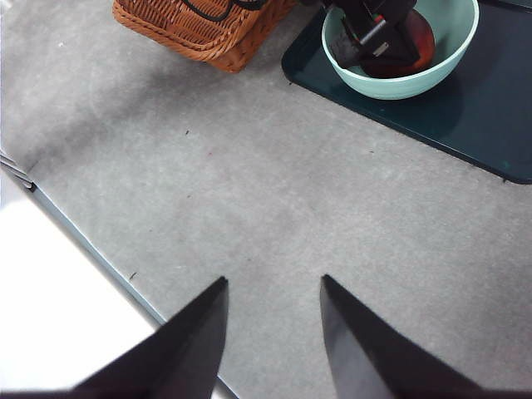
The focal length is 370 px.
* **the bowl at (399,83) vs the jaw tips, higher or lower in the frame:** Higher
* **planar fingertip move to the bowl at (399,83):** Right 10 centimetres / up 5 centimetres
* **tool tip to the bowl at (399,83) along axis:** 19 centimetres
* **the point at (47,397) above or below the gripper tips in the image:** Below
